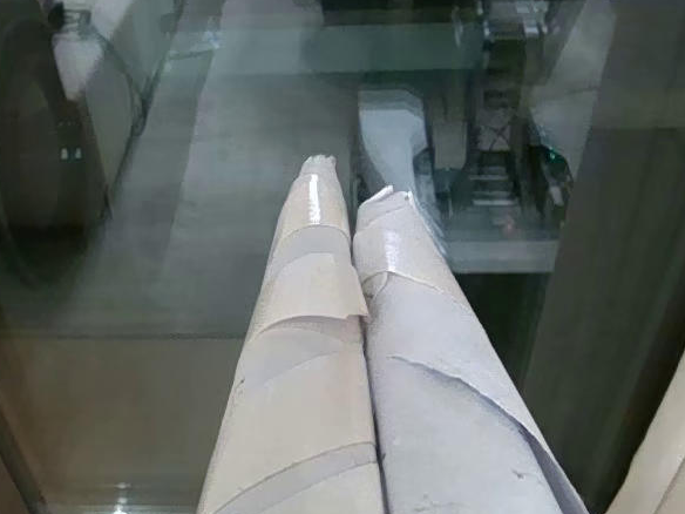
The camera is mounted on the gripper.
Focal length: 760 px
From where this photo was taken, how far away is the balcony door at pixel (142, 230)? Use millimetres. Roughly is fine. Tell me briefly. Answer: Depth: 829mm.
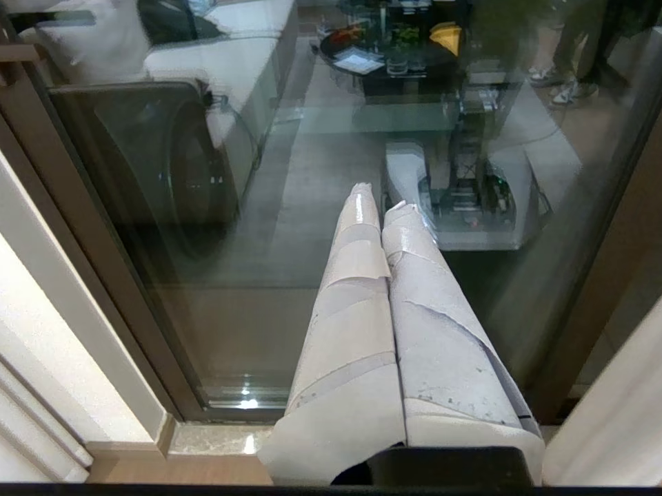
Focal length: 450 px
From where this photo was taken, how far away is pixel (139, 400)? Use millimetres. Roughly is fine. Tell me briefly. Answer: Depth: 1144mm.
